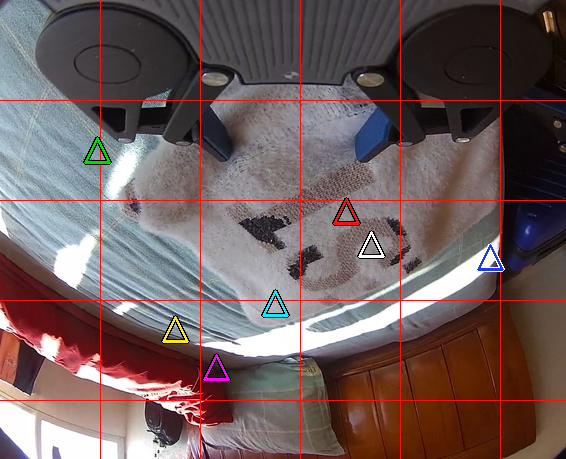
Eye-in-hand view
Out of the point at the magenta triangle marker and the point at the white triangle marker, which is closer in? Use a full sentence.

The nearer to the camera, of the point at the magenta triangle marker and the point at the white triangle marker, is the point at the white triangle marker.

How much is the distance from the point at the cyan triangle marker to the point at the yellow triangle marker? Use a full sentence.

As the crow flies, the point at the cyan triangle marker to the point at the yellow triangle marker is 14.7 in.

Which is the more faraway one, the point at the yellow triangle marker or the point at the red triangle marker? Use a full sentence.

Between the point at the red triangle marker and the point at the yellow triangle marker, the one that lies farther from the camera is the point at the yellow triangle marker.

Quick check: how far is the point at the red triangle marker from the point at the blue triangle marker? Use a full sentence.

Measured point to point, the point at the red triangle marker and the point at the blue triangle marker are 16.2 in apart.

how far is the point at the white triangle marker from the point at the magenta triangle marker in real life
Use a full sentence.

The direct distance between the point at the magenta triangle marker and the point at the white triangle marker works out to 34.6 in.

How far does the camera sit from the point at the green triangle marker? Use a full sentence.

Relative to the camera, the point at the green triangle marker sits at a depth of 7.6 in.

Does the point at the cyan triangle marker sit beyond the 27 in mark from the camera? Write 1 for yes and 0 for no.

0

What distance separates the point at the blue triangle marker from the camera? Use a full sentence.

The point at the blue triangle marker lies at roughly 15.5 in from the camera.

